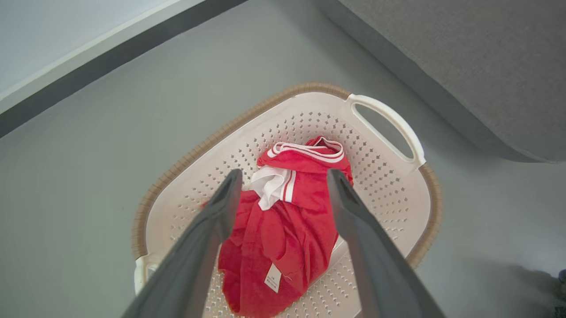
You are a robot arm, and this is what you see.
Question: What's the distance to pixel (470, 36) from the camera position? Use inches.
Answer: The depth of pixel (470, 36) is 9.6 in.

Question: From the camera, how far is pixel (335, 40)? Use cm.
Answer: The camera sees pixel (335, 40) at a depth of 48.7 cm.

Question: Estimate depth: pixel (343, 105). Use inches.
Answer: In this image, the depth of pixel (343, 105) is roughly 10.8 in.

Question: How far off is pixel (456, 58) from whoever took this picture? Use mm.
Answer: Pixel (456, 58) has a depth from the camera of 271 mm.

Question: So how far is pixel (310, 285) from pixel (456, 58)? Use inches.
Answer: The 3D distance between pixel (310, 285) and pixel (456, 58) comes to 14.3 in.

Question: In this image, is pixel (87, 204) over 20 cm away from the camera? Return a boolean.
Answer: True

